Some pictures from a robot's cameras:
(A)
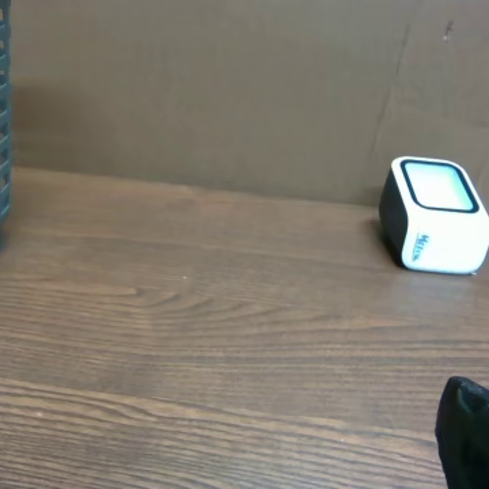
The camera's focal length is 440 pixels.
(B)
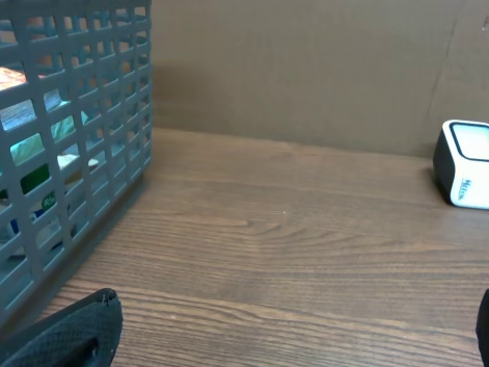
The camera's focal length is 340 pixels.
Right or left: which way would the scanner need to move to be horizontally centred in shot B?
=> left
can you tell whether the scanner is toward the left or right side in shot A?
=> right
